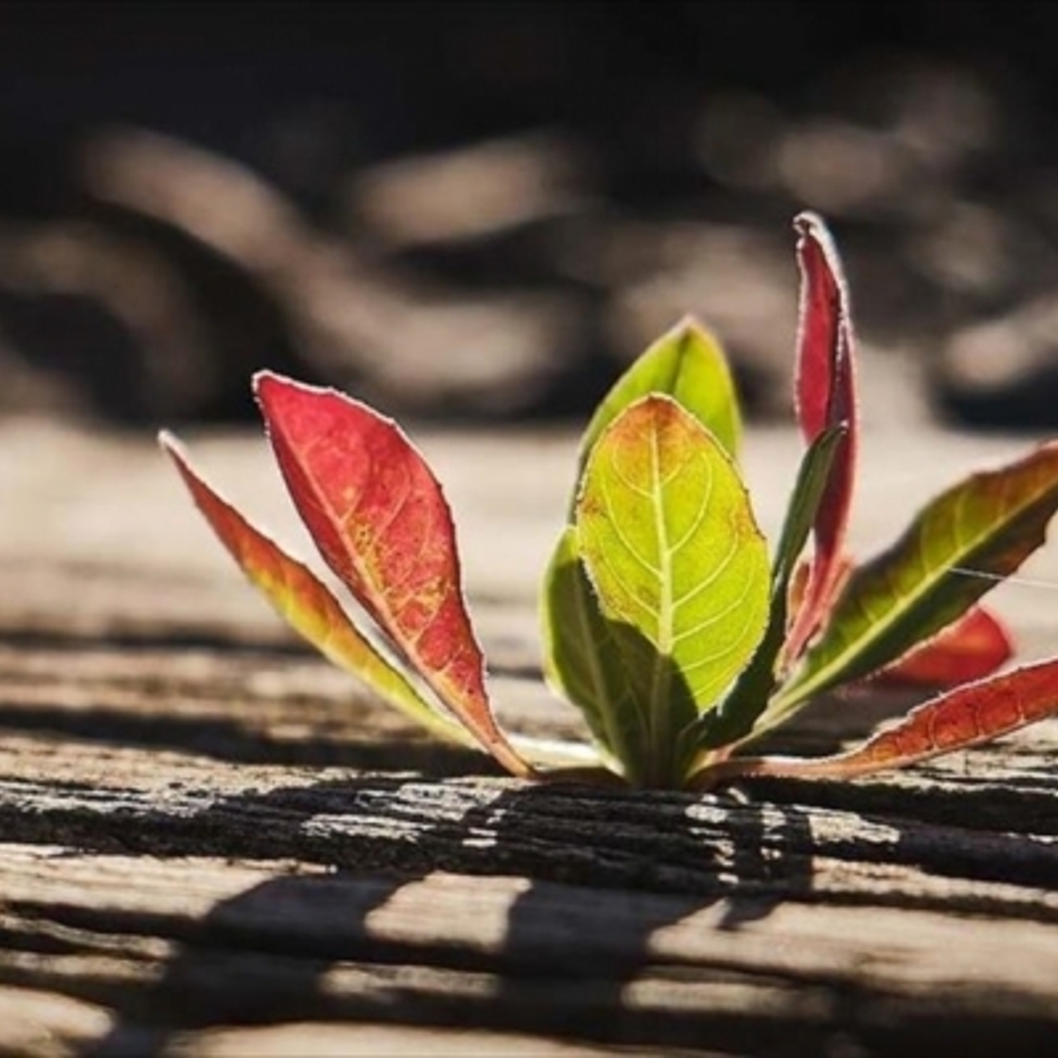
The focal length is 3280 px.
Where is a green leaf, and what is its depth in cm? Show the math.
Location: (670, 569)
Edge pixels: (657, 395), (678, 776)
Size in the image = √((678 − 657)² + (776 − 395)²) = 382 px
Actual size ≈ 2.9 cm
Distance from the camera = focal length × actual size ÷ size in the image = 3280 × 2.9 ÷ 382 = 24.9 cm
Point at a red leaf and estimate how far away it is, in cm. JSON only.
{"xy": [990, 704], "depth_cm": 25.1}
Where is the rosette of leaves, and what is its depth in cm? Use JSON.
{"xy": [686, 572], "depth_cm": 24.8}
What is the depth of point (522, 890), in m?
0.237
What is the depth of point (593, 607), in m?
0.255
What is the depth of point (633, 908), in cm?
23.4
